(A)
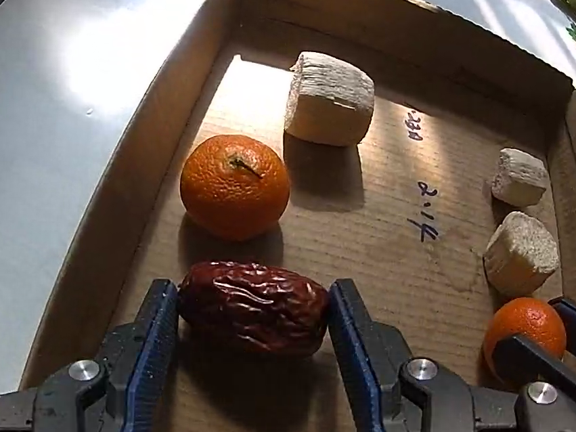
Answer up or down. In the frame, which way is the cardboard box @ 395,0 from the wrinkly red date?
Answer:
up
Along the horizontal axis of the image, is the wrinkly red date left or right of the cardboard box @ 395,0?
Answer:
left
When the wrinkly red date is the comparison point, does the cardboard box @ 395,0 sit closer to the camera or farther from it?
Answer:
farther
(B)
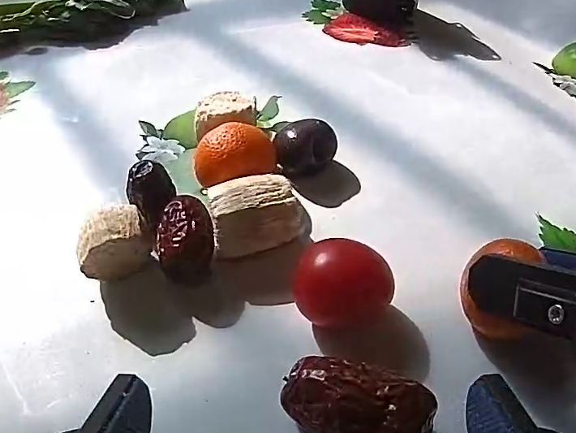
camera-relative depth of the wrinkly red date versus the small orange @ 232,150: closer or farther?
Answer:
closer
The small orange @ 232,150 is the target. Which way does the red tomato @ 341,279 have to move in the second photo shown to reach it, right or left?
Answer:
left
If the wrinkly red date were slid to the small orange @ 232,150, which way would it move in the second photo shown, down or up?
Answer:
up
